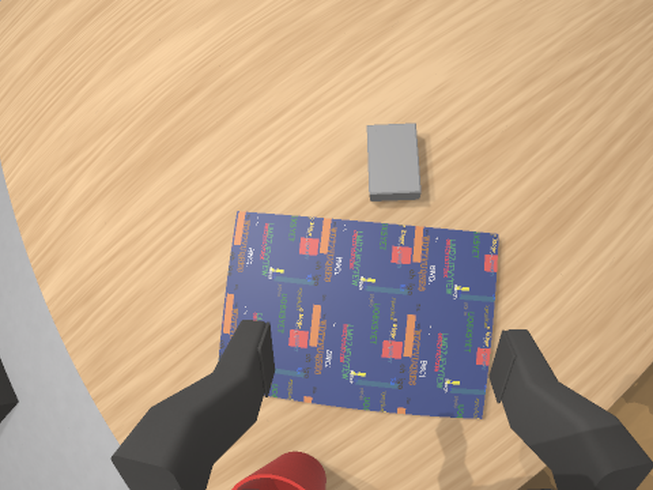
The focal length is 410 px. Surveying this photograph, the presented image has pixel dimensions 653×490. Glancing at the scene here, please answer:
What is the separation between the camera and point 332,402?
0.345 m

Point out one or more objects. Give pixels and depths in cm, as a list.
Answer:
- block (393, 162): 36.0 cm
- book (367, 311): 35.4 cm

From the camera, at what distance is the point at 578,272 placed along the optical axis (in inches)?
13.41

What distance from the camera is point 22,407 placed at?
52.12 inches

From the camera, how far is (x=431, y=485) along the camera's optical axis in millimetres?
331

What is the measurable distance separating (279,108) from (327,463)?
0.358 metres

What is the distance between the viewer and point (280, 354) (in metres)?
0.359

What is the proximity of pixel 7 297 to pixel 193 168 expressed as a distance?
1.627 m

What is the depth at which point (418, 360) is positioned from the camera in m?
0.340

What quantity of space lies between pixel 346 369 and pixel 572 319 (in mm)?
218

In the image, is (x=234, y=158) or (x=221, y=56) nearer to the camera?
(x=234, y=158)

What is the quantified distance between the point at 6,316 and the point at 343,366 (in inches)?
69.89

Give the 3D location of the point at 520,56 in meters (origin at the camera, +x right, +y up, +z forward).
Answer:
(0.209, 0.210, 0.385)

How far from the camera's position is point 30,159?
1.547ft

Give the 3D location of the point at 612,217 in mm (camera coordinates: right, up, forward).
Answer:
(286, 28, 342)

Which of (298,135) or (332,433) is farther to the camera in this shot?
(298,135)

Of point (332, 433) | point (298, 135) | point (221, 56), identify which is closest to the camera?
point (332, 433)

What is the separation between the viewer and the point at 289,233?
0.376m
